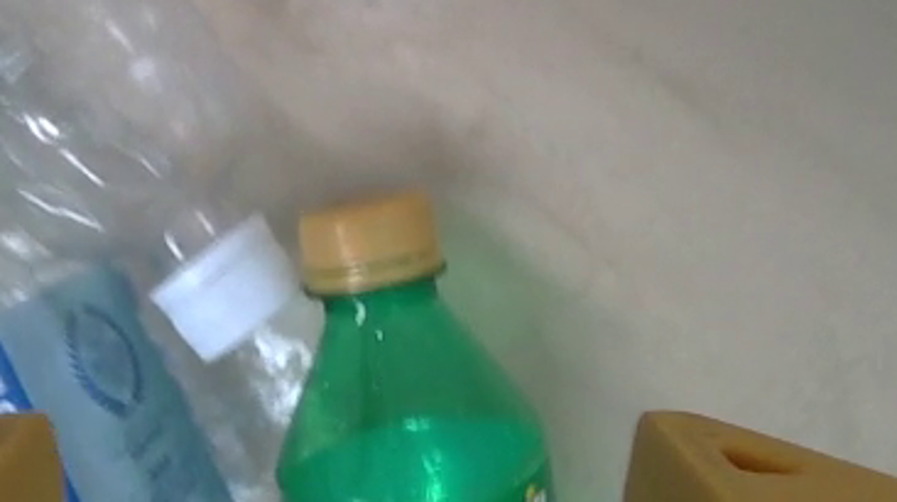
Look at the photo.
what side of the gripper is the green plastic bottle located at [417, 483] on, horizontally speaking, in this image?
right
If we drive the gripper forward 2.8 centimeters, do the fingertips stop short of the point where they'd be even with the green plastic bottle?
Yep
